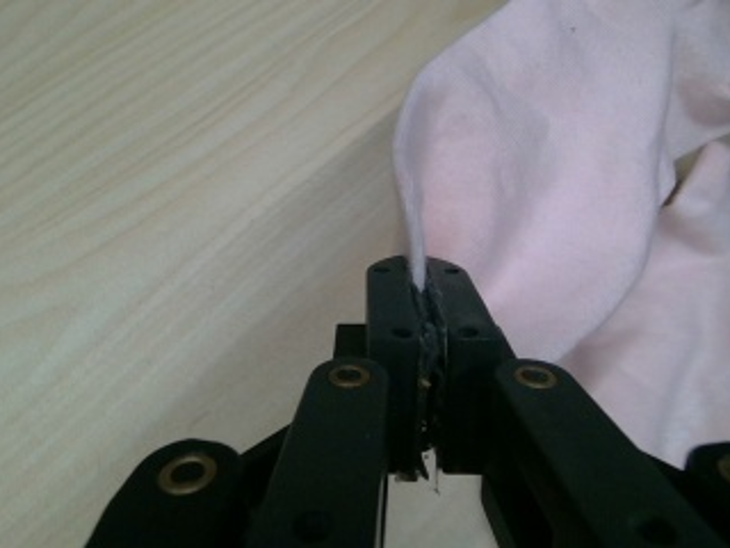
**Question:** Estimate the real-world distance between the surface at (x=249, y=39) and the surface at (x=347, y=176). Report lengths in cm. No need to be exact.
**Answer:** 8 cm

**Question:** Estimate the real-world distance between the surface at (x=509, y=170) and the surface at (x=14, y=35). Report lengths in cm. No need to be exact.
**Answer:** 21 cm

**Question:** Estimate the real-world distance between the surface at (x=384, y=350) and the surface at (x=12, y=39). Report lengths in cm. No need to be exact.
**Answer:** 22 cm

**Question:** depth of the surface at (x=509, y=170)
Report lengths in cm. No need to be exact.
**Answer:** 11 cm

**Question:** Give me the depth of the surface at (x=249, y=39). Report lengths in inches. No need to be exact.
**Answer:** 8 in

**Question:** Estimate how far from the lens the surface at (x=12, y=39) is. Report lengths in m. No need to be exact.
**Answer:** 0.20 m

